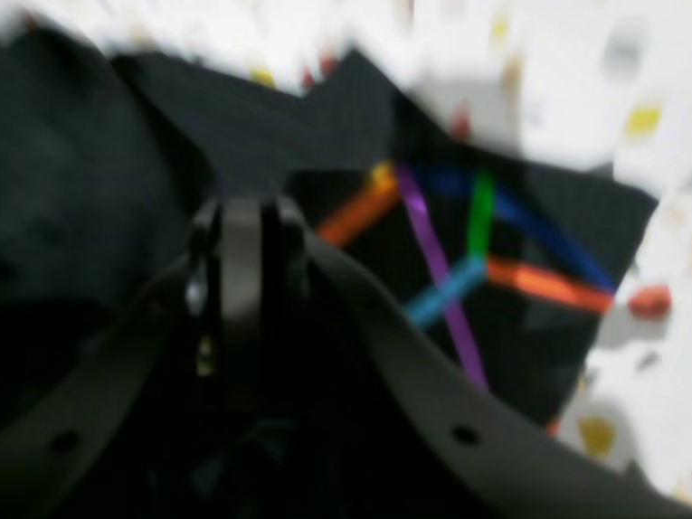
What's the distance to the spot at 474,330 from the camera position?
a: 218 mm
b: 355 mm
c: 576 mm
-> a
i need the depth for the spot at 571,271
a: 795 mm
b: 519 mm
c: 221 mm
d: 338 mm
-> c
Need depth of the spot at 564,415 from the camera.
a: 221 mm
b: 325 mm
c: 150 mm
-> a
Can you measure the spot at 418,242 to the spot at 474,330?
a: 43 mm
b: 21 mm
c: 10 mm
-> a
What distance is the spot at 418,242 from the camera at?
a: 51 mm
b: 452 mm
c: 219 mm
d: 106 mm
-> c
Estimate the camera's range to the spot at 392,52.
a: 220 mm
b: 138 mm
-> a
